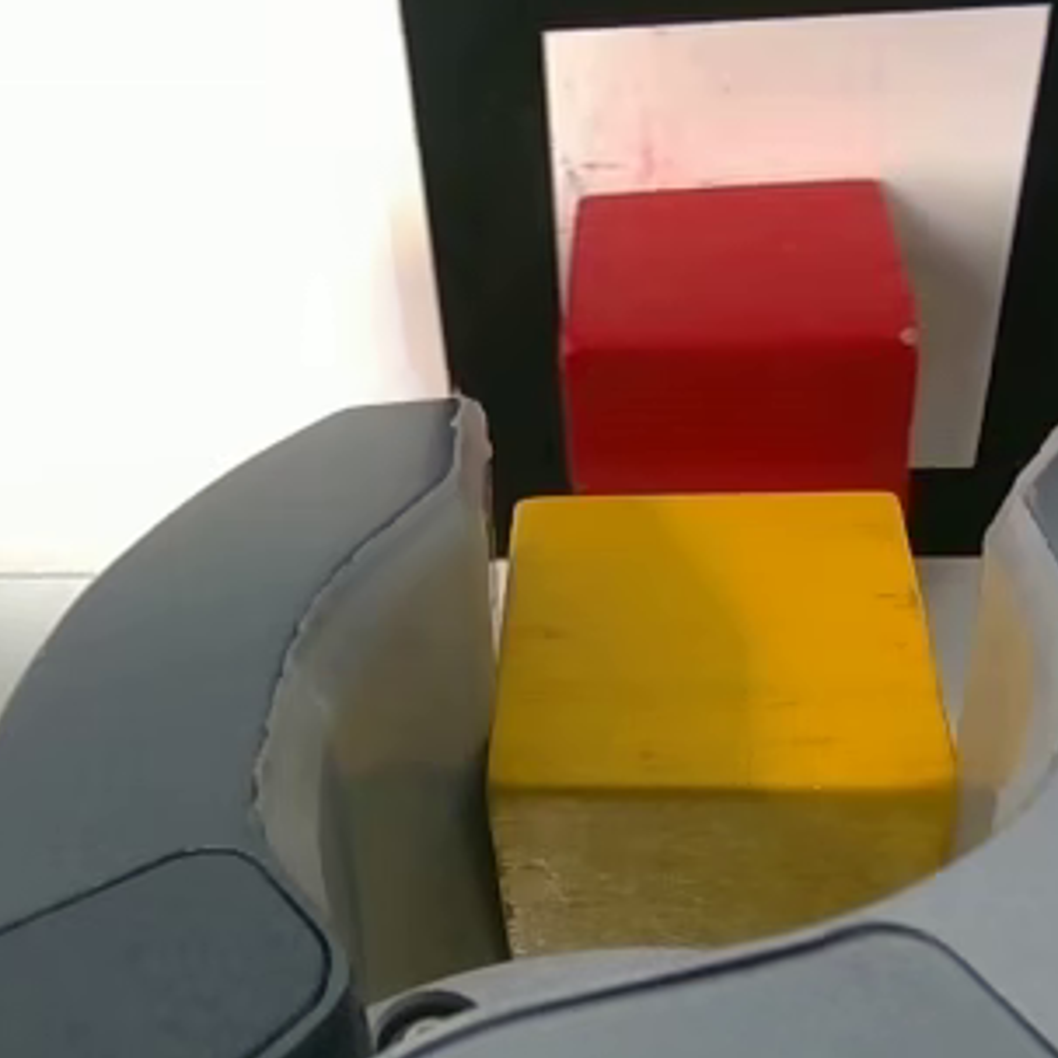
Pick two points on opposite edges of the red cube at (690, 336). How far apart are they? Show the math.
Real size ≈ 3.9 cm
Endpoints: (563, 336), (920, 336)
Apparent size = 920 − 563 = 357 px
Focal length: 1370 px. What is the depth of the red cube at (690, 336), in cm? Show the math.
Distance = focal length × real size ÷ apparent size = 1370 × 3.9 ÷ 357 = 15.0 cm
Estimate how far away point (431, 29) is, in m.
0.172
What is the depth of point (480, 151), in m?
0.182
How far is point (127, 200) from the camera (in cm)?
19.3
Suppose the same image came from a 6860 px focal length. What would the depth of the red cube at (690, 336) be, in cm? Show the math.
Distance = focal length × real size ÷ apparent size = 6860 × 3.9 ÷ 357 = 74.9 cm
